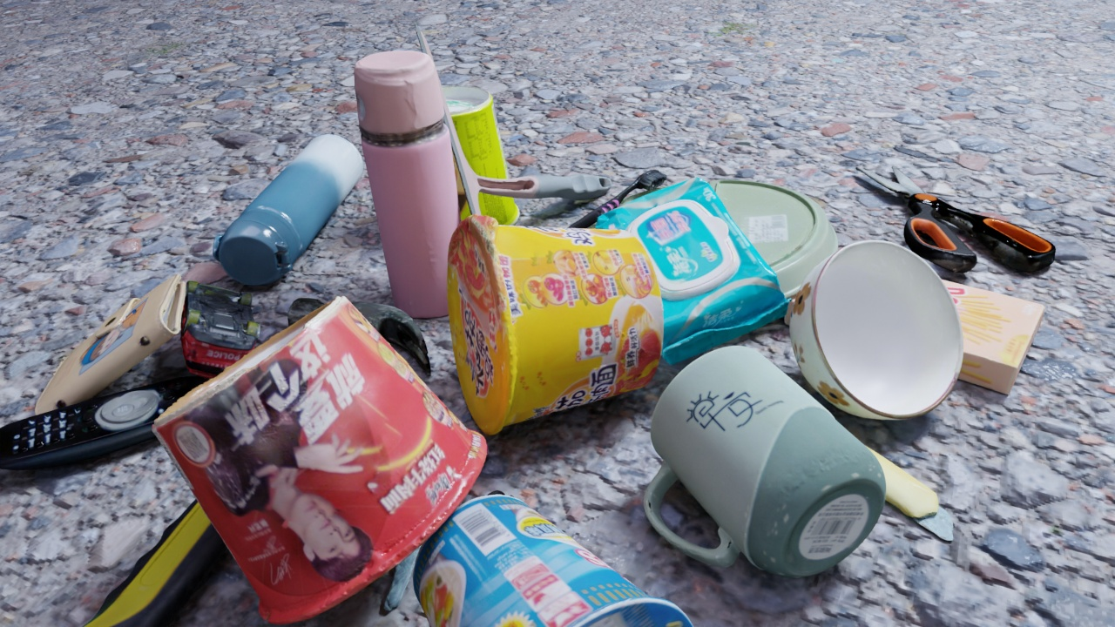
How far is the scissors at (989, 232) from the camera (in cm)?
72.5
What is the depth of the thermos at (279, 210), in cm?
76.1
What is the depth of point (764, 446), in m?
0.39
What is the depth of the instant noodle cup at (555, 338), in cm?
51.9
